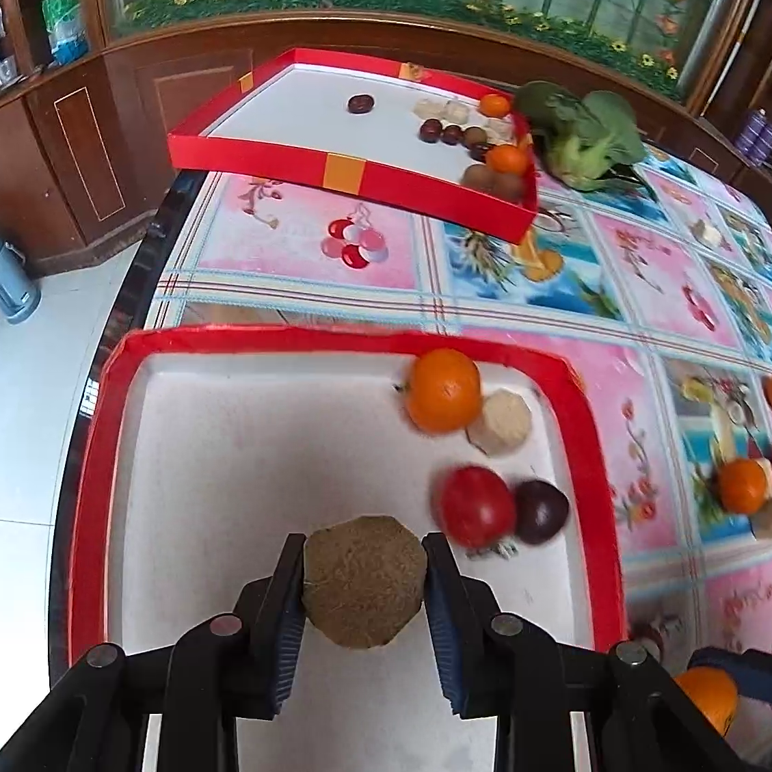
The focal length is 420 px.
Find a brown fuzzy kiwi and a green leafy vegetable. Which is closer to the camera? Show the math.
Brown fuzzy kiwi: pixel (364, 593), depth ≈ 9.8 cm
Green leafy vegetable: pixel (584, 135), depth ≈ 25.0 cm
Compare the depths: 9.8 < 25.0
Closer: brown fuzzy kiwi
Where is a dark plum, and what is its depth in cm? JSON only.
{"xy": [542, 511], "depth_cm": 15.6}
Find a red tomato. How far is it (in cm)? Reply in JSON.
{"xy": [476, 504], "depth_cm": 14.9}
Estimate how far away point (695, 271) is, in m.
0.284
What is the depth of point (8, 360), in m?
1.001
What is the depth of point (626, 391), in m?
0.215
